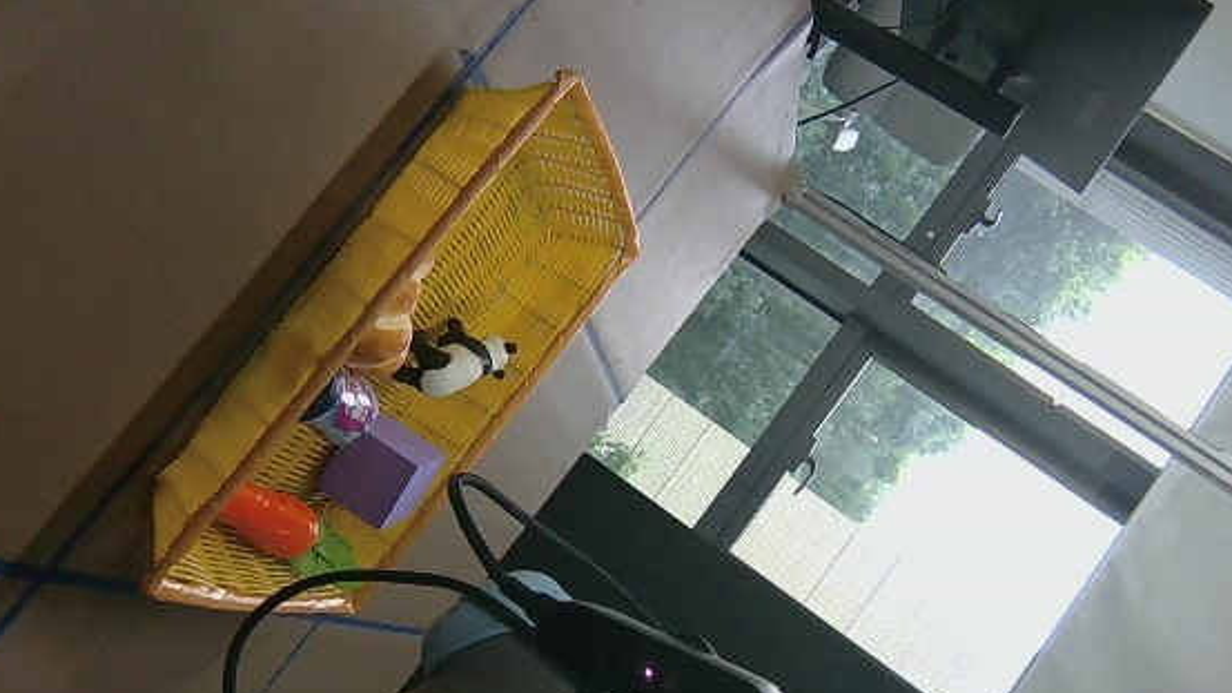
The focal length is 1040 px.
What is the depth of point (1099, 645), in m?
2.456
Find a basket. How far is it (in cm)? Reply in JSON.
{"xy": [511, 197], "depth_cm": 78.0}
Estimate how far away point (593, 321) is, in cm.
114.2
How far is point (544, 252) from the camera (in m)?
0.873
